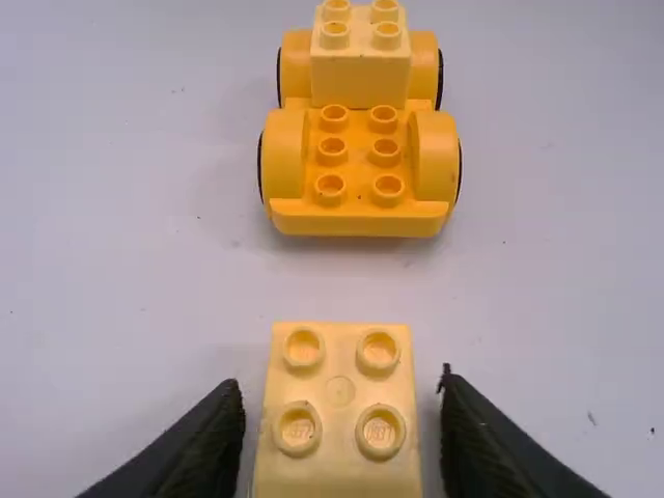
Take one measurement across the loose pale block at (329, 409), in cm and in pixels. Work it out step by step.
Real size ≈ 3.1 cm
Opposite edges: (263, 409), (416, 409)
Size in the image = 416 - 263 = 153 px
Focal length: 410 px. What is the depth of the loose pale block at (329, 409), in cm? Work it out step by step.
Distance = focal length * real size / size in the image = 410 * 3.1 / 153 = 8.3 cm
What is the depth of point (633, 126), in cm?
16.7
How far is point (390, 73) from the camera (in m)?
0.128
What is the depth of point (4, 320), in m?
0.115
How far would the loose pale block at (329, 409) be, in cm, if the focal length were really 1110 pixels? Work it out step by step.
Distance = focal length * real size / size in the image = 1110 * 3.1 / 153 = 22.5 cm
